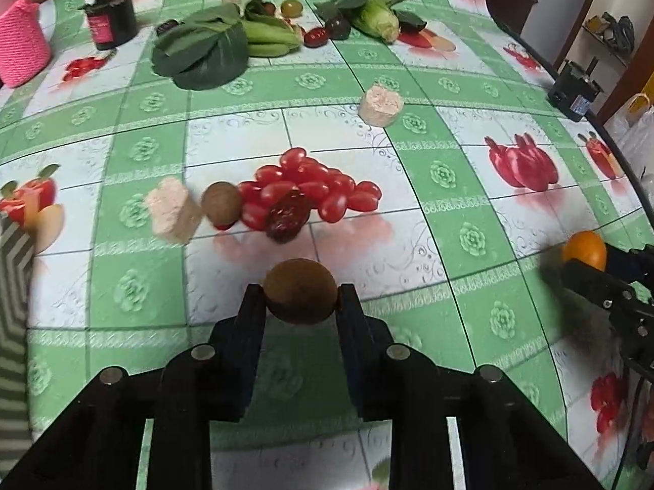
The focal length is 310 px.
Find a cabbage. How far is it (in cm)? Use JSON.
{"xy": [377, 16], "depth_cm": 27.0}
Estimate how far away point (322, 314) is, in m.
0.110
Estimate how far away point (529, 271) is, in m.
0.159
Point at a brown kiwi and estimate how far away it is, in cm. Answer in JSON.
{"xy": [300, 290], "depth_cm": 10.9}
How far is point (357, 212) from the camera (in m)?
0.174
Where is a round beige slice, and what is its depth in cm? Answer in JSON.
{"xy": [380, 104], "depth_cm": 19.9}
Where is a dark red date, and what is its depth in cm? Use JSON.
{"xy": [286, 213], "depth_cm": 15.4}
